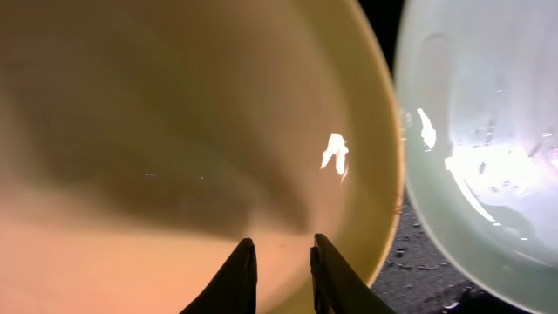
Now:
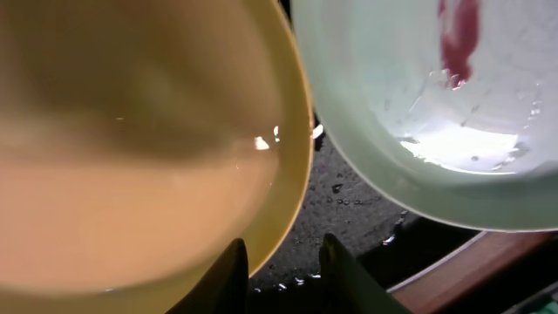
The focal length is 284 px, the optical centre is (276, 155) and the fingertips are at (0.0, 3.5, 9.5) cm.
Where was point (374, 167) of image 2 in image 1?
[467, 245]
